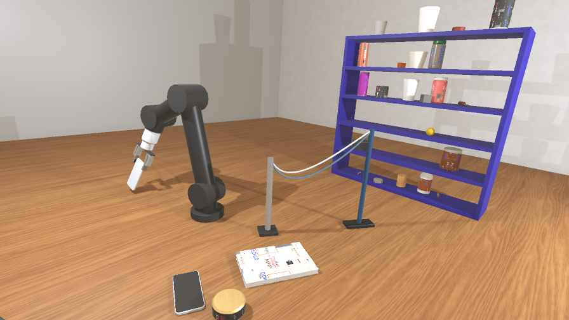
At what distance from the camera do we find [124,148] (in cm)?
212.2

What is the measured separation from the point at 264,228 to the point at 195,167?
361mm

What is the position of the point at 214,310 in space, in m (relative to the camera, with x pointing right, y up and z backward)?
(-0.172, -0.369, -0.711)

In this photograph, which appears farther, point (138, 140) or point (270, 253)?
point (138, 140)

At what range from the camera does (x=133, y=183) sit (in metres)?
1.379

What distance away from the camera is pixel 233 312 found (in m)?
0.703

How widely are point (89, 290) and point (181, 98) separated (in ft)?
2.184

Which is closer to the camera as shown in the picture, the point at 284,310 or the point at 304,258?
the point at 284,310

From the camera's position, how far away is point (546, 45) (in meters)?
2.071

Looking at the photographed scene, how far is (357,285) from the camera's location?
0.865 m

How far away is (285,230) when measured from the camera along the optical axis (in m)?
1.143

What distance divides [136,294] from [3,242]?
575 mm

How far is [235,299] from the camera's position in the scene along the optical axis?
2.427 ft

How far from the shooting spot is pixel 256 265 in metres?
0.906

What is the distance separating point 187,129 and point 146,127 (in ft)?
1.034

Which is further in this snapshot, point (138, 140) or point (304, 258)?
point (138, 140)

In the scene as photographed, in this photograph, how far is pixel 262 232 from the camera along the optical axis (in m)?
1.092

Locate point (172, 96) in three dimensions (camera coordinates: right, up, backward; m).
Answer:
(-0.422, 0.240, -1.090)

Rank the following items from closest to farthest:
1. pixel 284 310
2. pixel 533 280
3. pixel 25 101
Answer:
pixel 284 310 < pixel 533 280 < pixel 25 101

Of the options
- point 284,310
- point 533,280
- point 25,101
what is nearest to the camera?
point 284,310

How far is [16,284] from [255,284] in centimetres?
65.2

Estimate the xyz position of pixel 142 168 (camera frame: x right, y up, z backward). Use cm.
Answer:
(-65.9, -4.0, -134.4)

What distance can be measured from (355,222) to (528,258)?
0.614m
